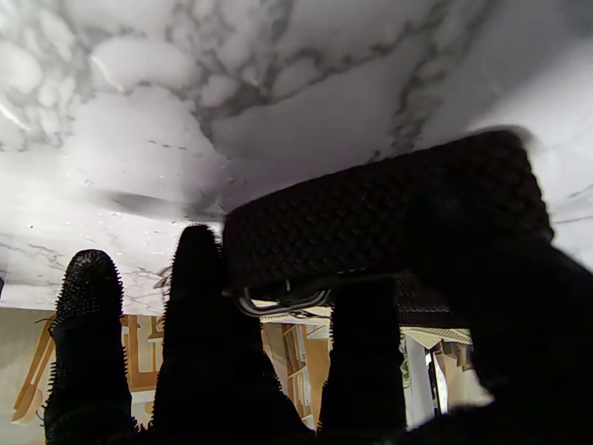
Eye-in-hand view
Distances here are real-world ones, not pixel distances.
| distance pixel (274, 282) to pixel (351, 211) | 3 cm |
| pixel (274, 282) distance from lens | 11 cm |
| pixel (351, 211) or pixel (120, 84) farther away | pixel (351, 211) |
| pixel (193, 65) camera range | 7 cm |
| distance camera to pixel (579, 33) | 7 cm |
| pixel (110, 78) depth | 7 cm |
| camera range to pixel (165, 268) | 23 cm |
